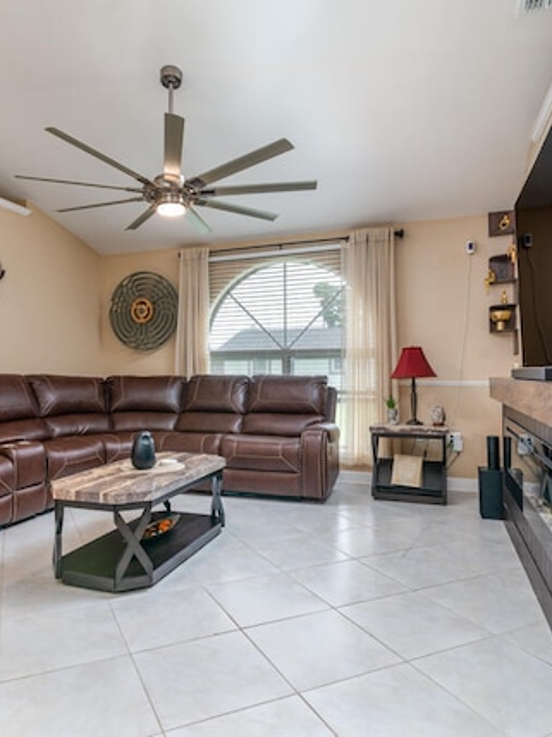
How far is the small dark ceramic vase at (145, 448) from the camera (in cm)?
282.8
